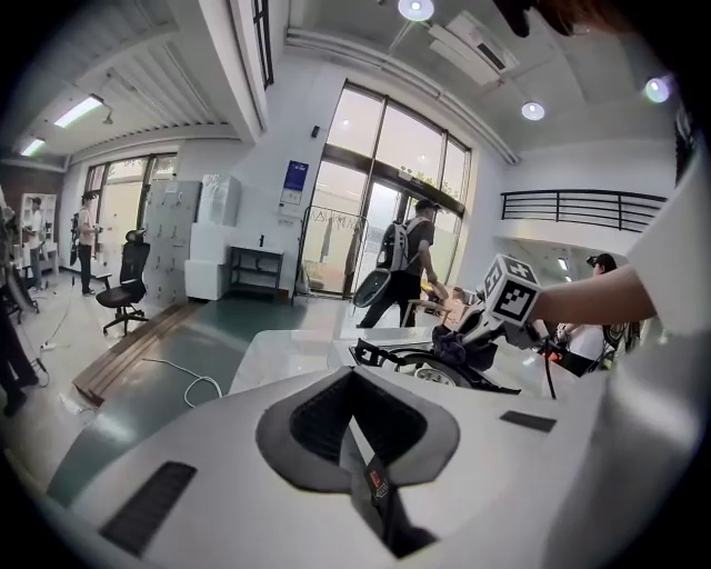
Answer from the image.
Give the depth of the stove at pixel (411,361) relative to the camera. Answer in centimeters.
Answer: The stove at pixel (411,361) sits about 26.3 cm away.
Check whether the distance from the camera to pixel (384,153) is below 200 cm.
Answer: Nope
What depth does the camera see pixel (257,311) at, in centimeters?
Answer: Pixel (257,311) sits about 191.2 cm away.
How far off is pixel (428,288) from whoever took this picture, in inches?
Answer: I'd estimate 134.6 in.
